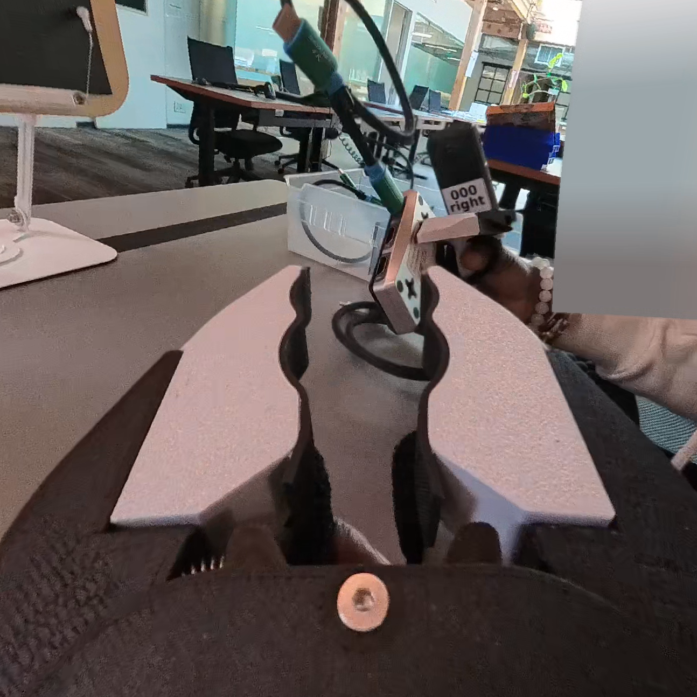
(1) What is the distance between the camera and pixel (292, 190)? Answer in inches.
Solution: Its depth is about 21.7 inches.
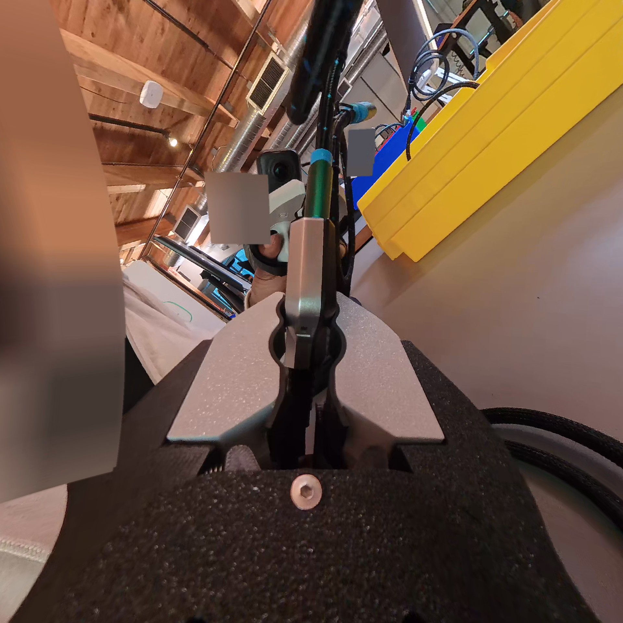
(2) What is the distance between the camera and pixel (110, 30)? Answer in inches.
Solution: Its depth is about 96.2 inches.
